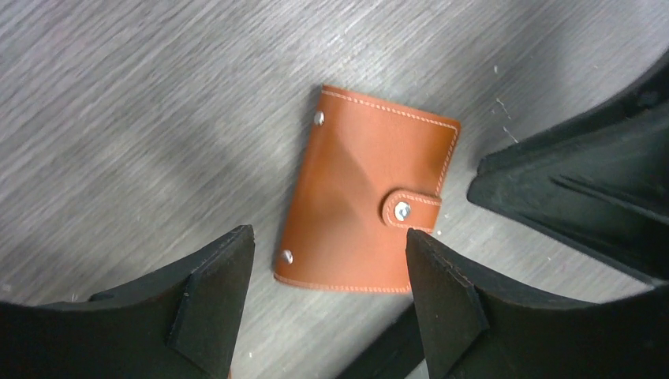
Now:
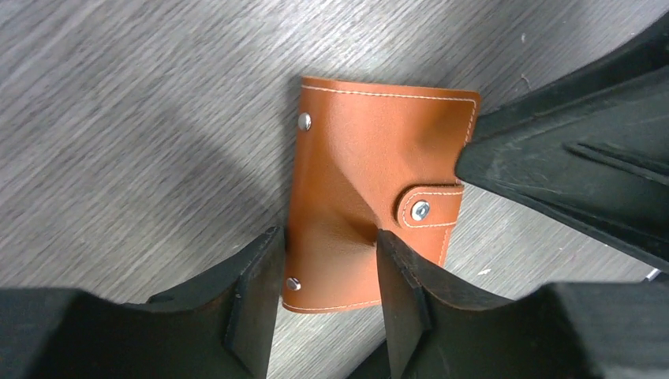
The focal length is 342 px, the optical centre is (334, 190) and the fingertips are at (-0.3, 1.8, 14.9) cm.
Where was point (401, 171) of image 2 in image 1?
[390, 175]
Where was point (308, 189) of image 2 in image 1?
[314, 175]
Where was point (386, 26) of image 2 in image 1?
[379, 59]
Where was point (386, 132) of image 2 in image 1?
[382, 140]
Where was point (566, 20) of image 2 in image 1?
[533, 56]
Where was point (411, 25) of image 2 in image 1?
[399, 59]
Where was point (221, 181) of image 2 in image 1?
[235, 164]
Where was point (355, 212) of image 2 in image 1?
[350, 202]
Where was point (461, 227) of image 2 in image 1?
[449, 230]
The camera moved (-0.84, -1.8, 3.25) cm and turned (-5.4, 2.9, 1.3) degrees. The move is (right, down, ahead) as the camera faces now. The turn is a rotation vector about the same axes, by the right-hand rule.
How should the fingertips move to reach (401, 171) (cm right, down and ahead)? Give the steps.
Same point in image 1: (390, 175)
Lens distortion: small
Without the rotation = (390, 175) rotated by (5.4, -2.9, -1.3) degrees = (372, 142)
Shift in x = 372 − 401 = -29 px
Pixels from centre = 372 − 334 = 38 px
Depth = (focal length × move right − pixels from centre × move ahead) / shift = (342 × (-0.84) − 38 × 3.25) / (-29) = (-287.28 − 123.5) / (-29) = -410.78 / (-29) = 14.2 cm
Right of the camera = (x − centre x) × depth / focal length = (401 − 334) × 14.2 / 342 = 2.8 cm
Down from the camera = (y − centre y) × depth / focal length = (171 − 190) × 14.2 / 342 = -0.8 cm
Offset = (right, down, depth) − fingertips = (2.8, -0.8, 14.2) − (-0.3, 1.8, 14.9) = (3.1, -2.6, -0.7) cm
Between the fingers? no
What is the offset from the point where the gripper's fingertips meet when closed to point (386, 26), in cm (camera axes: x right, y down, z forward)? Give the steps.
Same point in image 1: (379, 59)
Lens distortion: small
Without the rotation = (379, 59) rotated by (5.4, -2.9, -1.3) degrees = (360, 21)
Shift in x = 360 − 386 = -26 px
Pixels from centre = 360 − 334 = 26 px
Depth = (focal length × move right − pixels from centre × move ahead) / shift = (342 × (-0.84) − 26 × 3.25) / (-26) = (-287.28 − 84.5) / (-26) = -371.78 / (-26) = 14.3 cm
Right of the camera = (x − centre x) × depth / focal length = (386 − 334) × 14.3 / 342 = 2.2 cm
Down from the camera = (y − centre y) × depth / focal length = (26 − 190) × 14.3 / 342 = -6.9 cm
Offset = (right, down, depth) − fingertips = (2.2, -6.9, 14.3) − (-0.3, 1.8, 14.9) = (2.5, -8.7, -0.6) cm
Between the fingers? no
